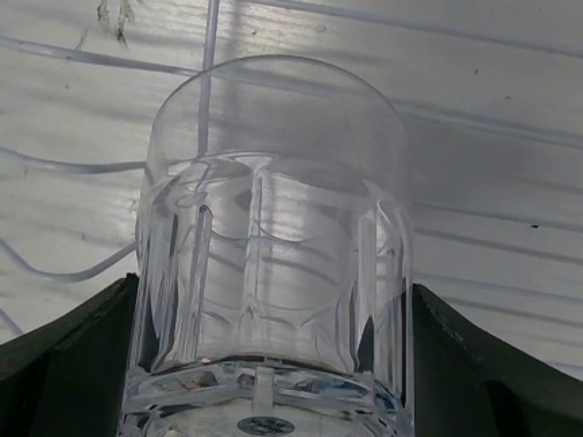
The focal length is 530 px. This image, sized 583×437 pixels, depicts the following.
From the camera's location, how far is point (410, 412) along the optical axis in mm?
120

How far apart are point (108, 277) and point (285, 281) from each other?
15.6cm

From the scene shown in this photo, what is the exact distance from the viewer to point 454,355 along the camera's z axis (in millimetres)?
97

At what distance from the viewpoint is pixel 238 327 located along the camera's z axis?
11.1 centimetres

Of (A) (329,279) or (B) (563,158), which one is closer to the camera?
(A) (329,279)

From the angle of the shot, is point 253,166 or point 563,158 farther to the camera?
point 563,158

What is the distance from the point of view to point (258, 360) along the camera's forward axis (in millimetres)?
107

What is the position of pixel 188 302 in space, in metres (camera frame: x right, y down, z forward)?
(-0.023, 0.018, 0.115)

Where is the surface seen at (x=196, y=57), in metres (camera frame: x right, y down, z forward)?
(-0.037, -0.063, 0.207)

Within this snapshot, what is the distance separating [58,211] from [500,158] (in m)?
0.190

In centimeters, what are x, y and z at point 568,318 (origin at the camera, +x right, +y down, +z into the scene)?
(12.2, 4.4, 23.0)

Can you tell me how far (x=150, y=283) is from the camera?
4.85 inches

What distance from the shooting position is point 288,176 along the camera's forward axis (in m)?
0.122

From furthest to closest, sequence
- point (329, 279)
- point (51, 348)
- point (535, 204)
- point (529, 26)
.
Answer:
point (535, 204)
point (529, 26)
point (329, 279)
point (51, 348)

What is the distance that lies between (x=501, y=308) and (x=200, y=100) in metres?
0.156

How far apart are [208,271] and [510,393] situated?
0.067 meters

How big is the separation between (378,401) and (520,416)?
0.150 feet

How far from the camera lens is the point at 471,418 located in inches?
3.48

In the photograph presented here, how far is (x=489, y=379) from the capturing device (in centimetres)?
8.1

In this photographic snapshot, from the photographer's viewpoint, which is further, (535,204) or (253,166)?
(535,204)

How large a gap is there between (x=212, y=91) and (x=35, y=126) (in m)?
0.080

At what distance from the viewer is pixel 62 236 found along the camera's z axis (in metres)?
0.240

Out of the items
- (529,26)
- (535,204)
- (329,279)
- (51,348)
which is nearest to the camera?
(51,348)
